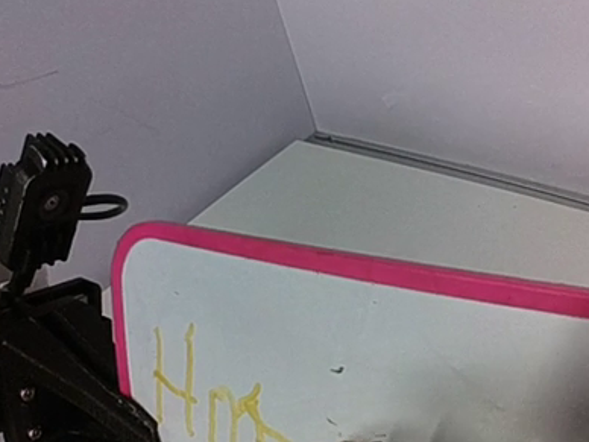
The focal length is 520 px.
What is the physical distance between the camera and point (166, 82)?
2.056 ft

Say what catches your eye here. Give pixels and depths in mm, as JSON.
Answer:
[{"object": "pink-framed white whiteboard", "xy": [518, 366], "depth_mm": 107}]

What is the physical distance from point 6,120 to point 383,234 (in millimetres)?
427

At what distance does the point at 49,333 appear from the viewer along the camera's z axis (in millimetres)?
203

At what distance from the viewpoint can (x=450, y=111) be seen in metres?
0.590

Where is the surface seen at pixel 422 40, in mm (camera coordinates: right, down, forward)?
(143, -205, 556)

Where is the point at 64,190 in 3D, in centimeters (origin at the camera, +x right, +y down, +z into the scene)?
(-9.2, -1.2, 19.6)

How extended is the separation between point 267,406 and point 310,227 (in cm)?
44.1

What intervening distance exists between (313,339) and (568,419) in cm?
6.8

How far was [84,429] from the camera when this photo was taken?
20.4 centimetres

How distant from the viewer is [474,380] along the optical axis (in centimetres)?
11.3

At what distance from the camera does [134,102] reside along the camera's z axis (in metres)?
0.605

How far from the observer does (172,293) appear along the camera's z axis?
16.6 cm

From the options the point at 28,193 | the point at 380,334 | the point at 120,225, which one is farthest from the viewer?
the point at 120,225

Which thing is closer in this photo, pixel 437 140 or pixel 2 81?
pixel 2 81

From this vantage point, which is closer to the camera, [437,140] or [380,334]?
[380,334]

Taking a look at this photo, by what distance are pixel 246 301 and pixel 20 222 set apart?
0.338 ft

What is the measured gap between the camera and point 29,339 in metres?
0.196
